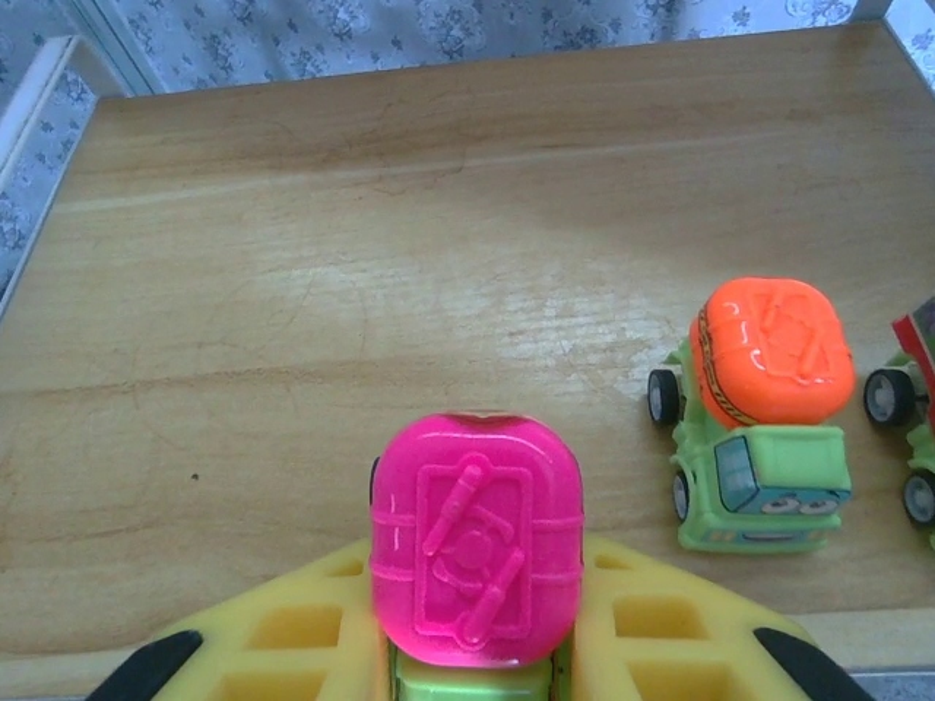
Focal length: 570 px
[INFO] the orange-topped truck seen at (748, 390) range from camera: 4 inches
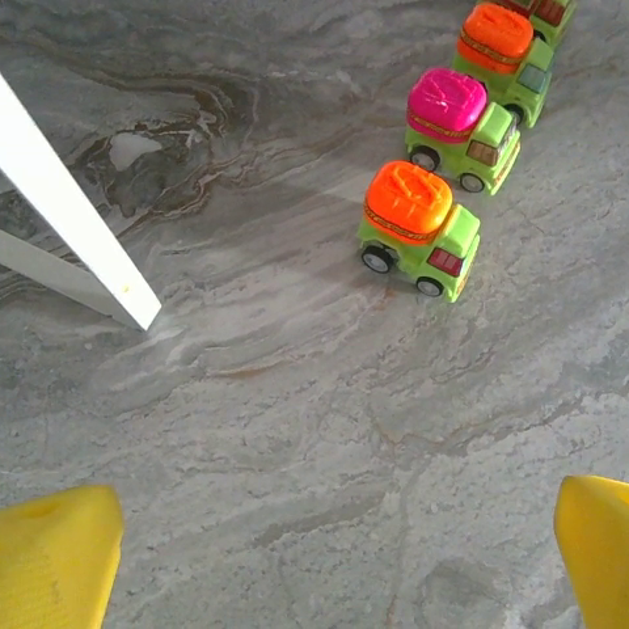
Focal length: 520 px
[INFO] the orange-topped truck seen at (416, 229) range from camera: 7 inches
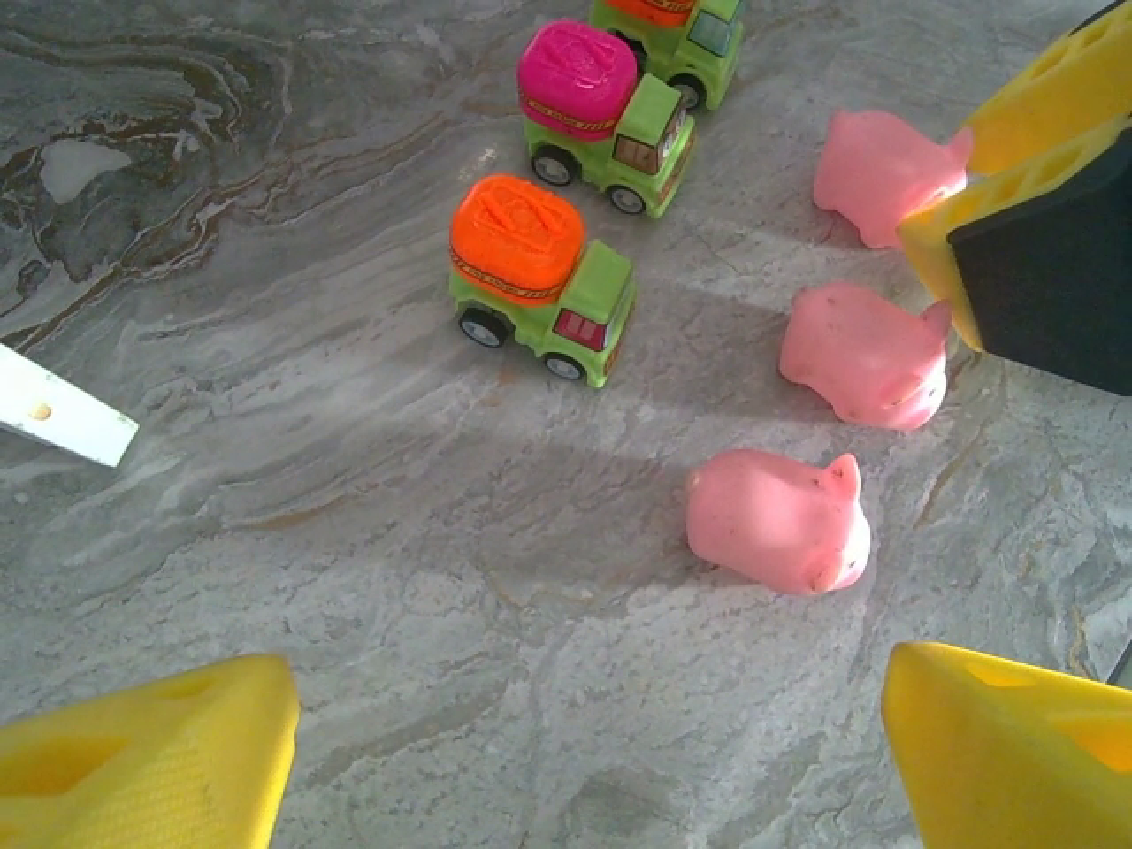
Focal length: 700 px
[INFO] the pink pig seen at (780, 520) range from camera: 6 inches
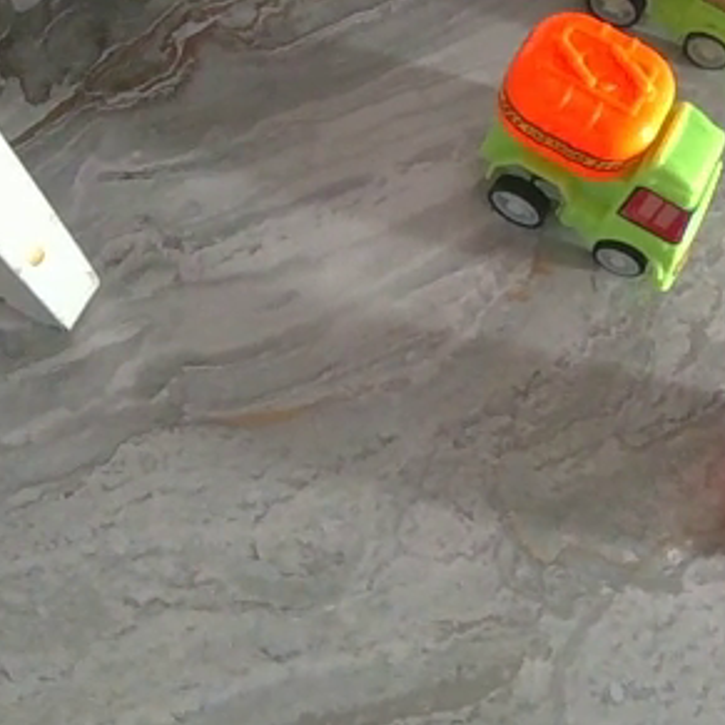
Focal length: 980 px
[INFO] the orange-topped truck seen at (596, 150) range from camera: 7 inches
